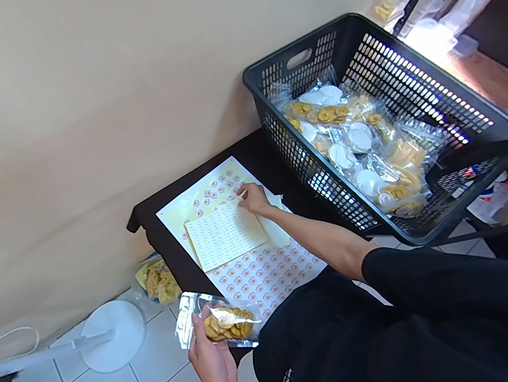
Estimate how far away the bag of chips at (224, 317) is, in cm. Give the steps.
Edges: (176, 321), (262, 321)
Physical size ≈ 17.5 cm
Apparent size = 262 − 176 = 86 px
Focal length ≈ 240 px
Depth = focal length × physical size / apparent size = 240 × 17.5 / 86 = 48.8 cm
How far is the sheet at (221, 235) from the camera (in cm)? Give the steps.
Edges: (194, 249), (256, 218)
Physical size ≈ 21.6 cm
Apparent size = √((256 − 194)² + (249 − 218)²) = 69 px
Depth = focal length × physical size / apparent size = 240 × 21.6 / 69 = 75.1 cm
